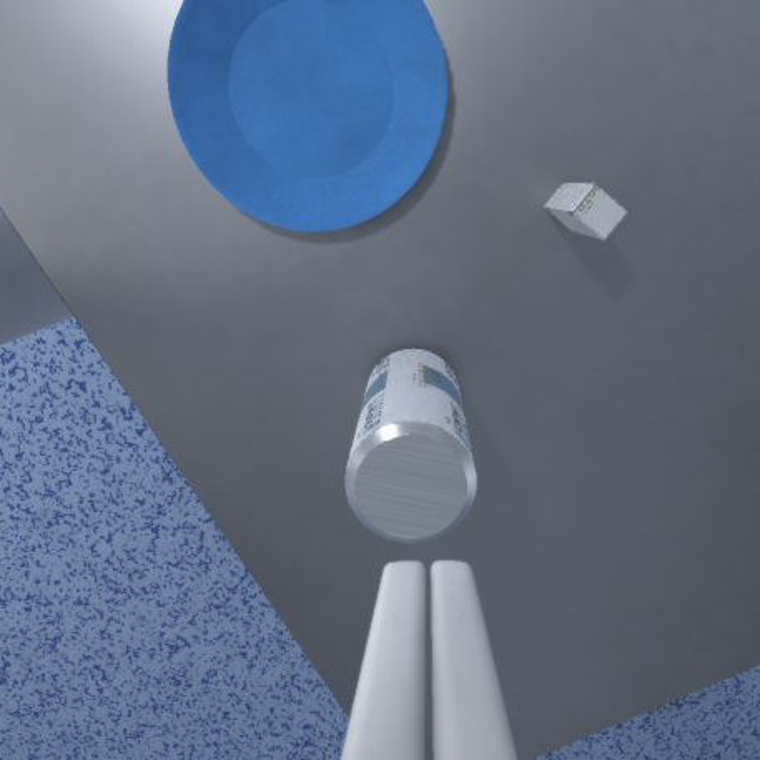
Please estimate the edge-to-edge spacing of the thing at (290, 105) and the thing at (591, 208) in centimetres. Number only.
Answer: 6.5
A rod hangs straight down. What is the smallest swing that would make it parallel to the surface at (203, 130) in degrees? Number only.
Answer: 65
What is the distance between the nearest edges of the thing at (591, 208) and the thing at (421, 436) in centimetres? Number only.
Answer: 9.9
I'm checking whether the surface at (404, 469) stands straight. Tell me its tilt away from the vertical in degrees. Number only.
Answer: 90
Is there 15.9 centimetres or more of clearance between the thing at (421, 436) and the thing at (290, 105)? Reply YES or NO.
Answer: NO
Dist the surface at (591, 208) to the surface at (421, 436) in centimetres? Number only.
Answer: 13.0
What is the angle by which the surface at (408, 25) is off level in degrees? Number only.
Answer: 25
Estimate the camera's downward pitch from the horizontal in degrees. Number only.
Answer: 74
